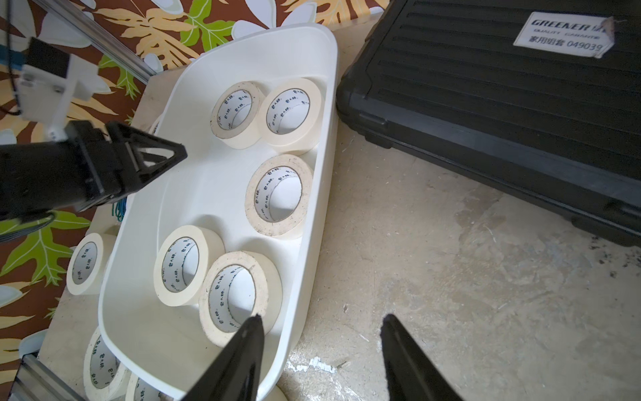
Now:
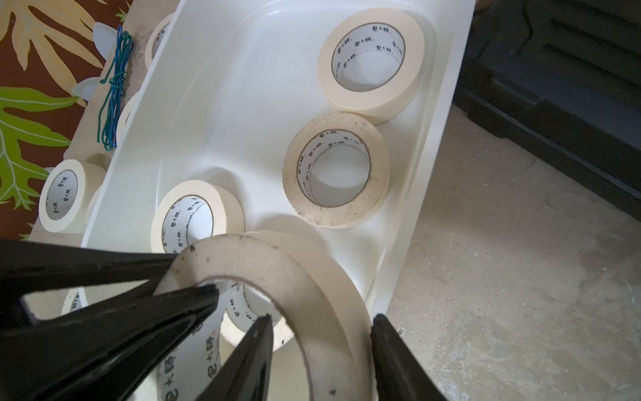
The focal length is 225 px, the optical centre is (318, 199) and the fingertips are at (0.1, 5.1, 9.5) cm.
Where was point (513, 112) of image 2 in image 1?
[381, 131]
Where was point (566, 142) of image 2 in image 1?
[413, 143]
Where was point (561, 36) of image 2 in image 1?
[388, 83]
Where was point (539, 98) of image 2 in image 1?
[384, 120]
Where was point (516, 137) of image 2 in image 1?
[395, 146]
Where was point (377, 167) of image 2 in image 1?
[306, 186]
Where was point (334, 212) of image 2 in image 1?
[281, 224]
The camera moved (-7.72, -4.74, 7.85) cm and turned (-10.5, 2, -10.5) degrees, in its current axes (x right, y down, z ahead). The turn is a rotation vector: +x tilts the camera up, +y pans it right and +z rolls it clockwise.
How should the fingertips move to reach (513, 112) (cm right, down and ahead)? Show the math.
Match in image 1: (381, 131)
Lens distortion: small
Corrected for the turn = (381, 131) rotated by (10.5, -2, 10.5) degrees = (393, 97)
Parallax in x = 393 − 513 = -120 px
Pixels from centre = 393 − 318 = 75 px
Depth = (focal length × move right − pixels from centre × move ahead) / parallax = (225 × (-7.72) − 75 × 7.85) / (-120) = (-1737 − 588.75) / (-120) = -2325.75 / (-120) = 19.4 cm
Right of the camera ≈ 16.8 cm
Down from the camera ≈ -7.0 cm
From the fingertips = (right, down, depth) − fingertips = (16.8, -7.0, 19.4) − (0.1, 5.1, 9.5) = (16.7, -12.1, 9.9) cm
Is that point where the fingertips would close? no
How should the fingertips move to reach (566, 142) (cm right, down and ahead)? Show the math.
Match in image 1: (413, 143)
Lens distortion: small
Corrected for the turn = (413, 143) rotated by (10.5, -2, 10.5) degrees = (422, 117)
Parallax in x = 422 − 566 = -144 px
Pixels from centre = 422 − 318 = 104 px
Depth = (focal length × move right − pixels from centre × move ahead) / parallax = (225 × (-7.72) − 104 × 7.85) / (-144) = (-1737 − 816.4) / (-144) = -2553.4 / (-144) = 17.7 cm
Right of the camera ≈ 19.6 cm
Down from the camera ≈ -4.2 cm
From the fingertips = (right, down, depth) − fingertips = (19.6, -4.2, 17.7) − (0.1, 5.1, 9.5) = (19.5, -9.3, 8.2) cm
Is that point where the fingertips would close? no
